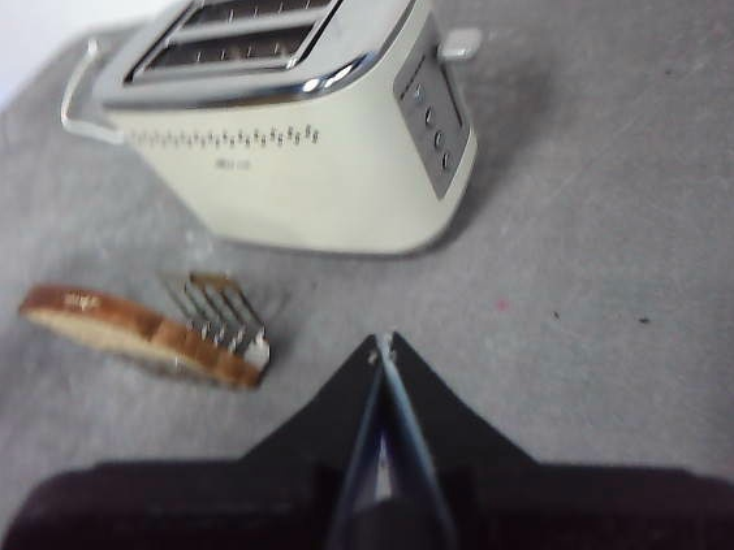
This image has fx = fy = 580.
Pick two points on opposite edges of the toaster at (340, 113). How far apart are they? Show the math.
Physical span ≈ 24.7 cm
Opposite edges: (140, 153), (457, 91)
Apparent span = √((457 - 140)² + (153 - 91)²) = 323 px
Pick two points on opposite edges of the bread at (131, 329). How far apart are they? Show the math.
Physical span ≈ 16.7 cm
Opposite edges: (24, 299), (262, 367)
Apparent span = √((262 - 24)² + (367 - 299)²) = 248 px
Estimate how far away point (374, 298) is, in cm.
45.5
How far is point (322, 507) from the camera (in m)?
0.064
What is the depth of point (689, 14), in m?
0.533
